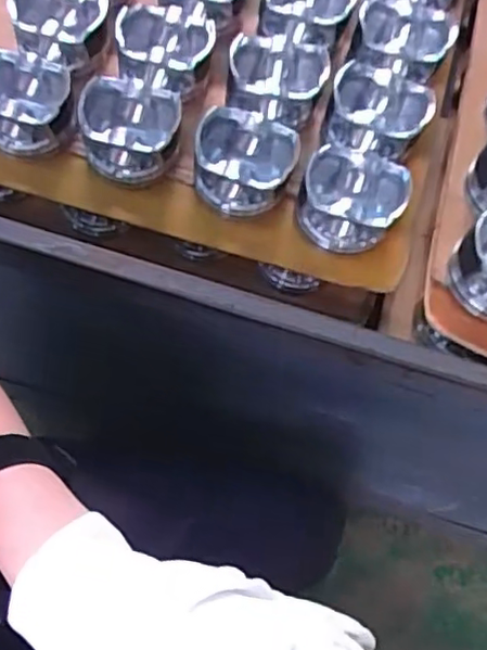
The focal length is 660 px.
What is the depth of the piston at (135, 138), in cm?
55.3
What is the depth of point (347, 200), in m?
0.52
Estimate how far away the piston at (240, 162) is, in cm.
54.9
